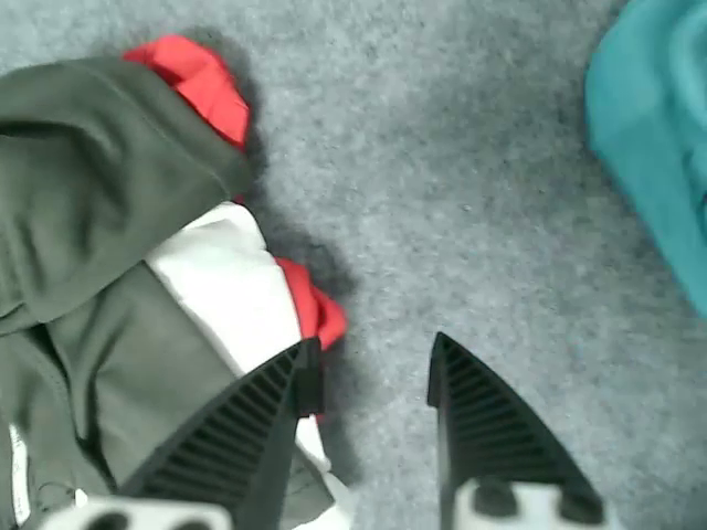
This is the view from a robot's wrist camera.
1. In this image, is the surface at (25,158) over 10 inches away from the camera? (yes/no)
No.
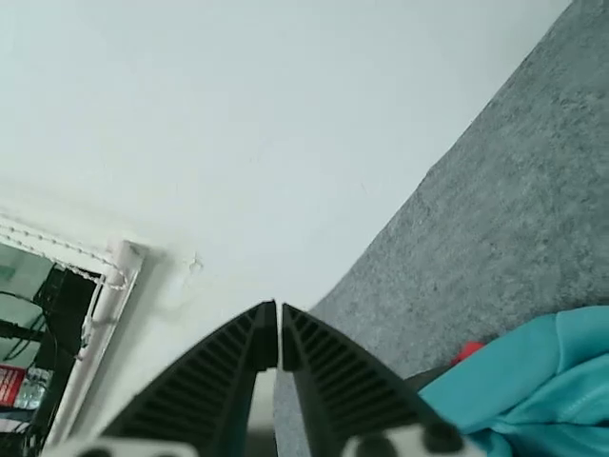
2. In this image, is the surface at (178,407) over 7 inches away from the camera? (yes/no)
No.
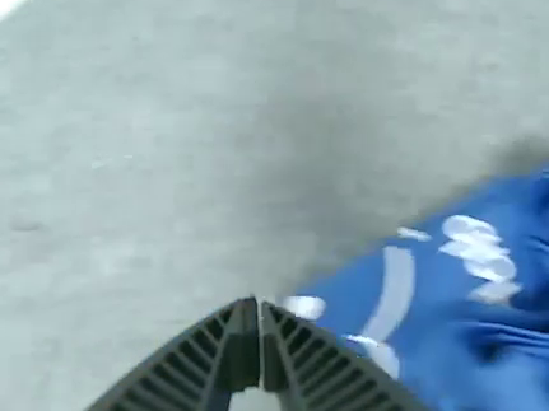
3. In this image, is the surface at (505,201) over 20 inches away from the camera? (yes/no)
No.
